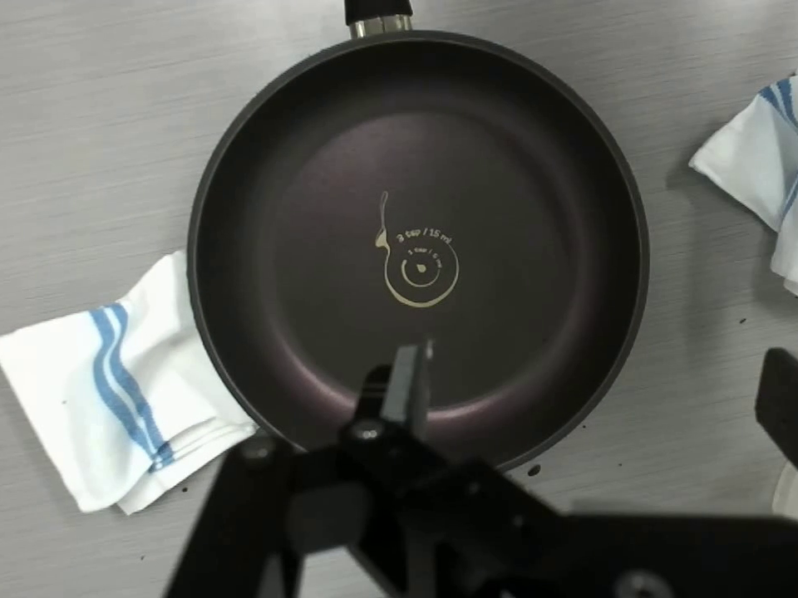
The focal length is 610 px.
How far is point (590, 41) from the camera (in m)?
0.453
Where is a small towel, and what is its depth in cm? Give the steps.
Position in the image: (133, 412)
Edge pixels: (91, 309), (176, 484)
Size in the image = sqrt((176 - 91)**2 + (484 - 309)**2) = 195 px
True size ~ 15.0 cm
Distance from the camera = focal length * true size / size in the image = 610 * 15.0 / 195 = 46.9 cm
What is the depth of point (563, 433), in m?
0.433
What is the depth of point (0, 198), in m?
0.456
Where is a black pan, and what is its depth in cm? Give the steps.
Position in the image: (418, 213)
Edge pixels: (191, 225), (646, 263)
Size in the image = sqrt((646 - 191)**2 + (263 - 225)**2) = 457 px
True size ~ 31.7 cm
Distance from the camera = focal length * true size / size in the image = 610 * 31.7 / 457 = 42.3 cm
